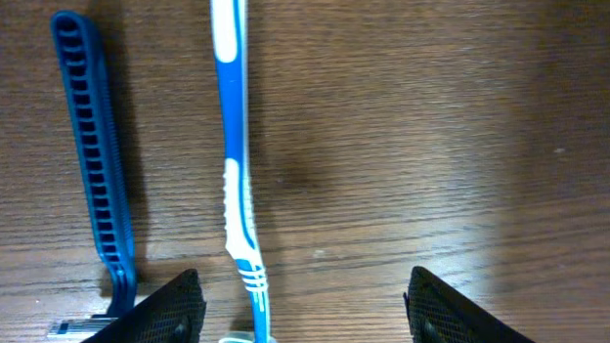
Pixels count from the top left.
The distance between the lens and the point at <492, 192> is 122 millimetres.
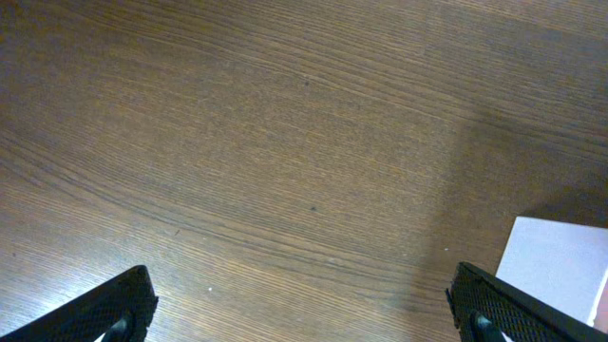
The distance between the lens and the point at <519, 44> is 275 millimetres.
